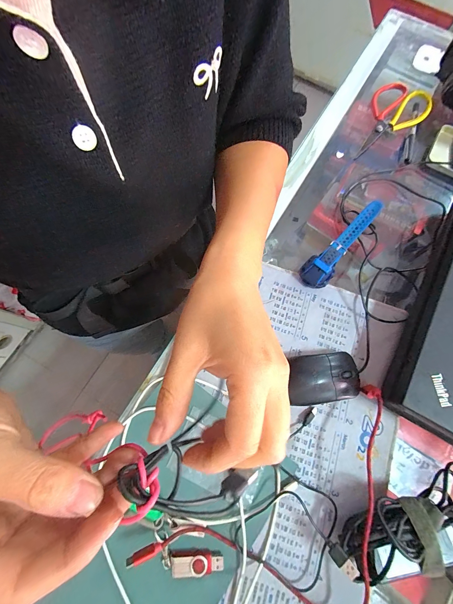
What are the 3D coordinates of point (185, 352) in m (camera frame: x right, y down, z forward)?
(-0.023, 0.028, 0.145)

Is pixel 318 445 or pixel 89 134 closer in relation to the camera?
pixel 89 134

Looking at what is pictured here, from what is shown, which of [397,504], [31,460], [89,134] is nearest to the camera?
[31,460]

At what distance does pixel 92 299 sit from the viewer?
0.320 metres

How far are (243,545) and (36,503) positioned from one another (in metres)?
0.254

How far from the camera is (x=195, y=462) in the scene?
13.9 centimetres

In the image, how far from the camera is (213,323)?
0.476ft

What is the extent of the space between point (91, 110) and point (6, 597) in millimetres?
228

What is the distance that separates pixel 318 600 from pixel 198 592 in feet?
0.406

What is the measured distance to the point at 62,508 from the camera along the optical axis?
0.115 meters

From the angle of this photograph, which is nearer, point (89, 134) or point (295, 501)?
point (89, 134)

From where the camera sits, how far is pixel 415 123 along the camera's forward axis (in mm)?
461

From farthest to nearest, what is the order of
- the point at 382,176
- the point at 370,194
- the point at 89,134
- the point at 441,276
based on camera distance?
the point at 370,194, the point at 382,176, the point at 441,276, the point at 89,134

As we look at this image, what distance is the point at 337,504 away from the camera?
29.4 cm

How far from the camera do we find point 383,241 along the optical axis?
515mm

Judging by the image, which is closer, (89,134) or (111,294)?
(89,134)

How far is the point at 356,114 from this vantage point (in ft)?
1.967

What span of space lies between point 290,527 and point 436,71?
2.528ft

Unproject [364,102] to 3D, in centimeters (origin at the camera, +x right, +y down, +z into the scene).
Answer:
(30.8, -44.7, 59.5)

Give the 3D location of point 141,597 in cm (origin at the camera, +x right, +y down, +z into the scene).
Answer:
(-8.6, 29.9, 26.5)

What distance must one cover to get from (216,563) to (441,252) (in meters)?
0.458

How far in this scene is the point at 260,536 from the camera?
28.3 centimetres
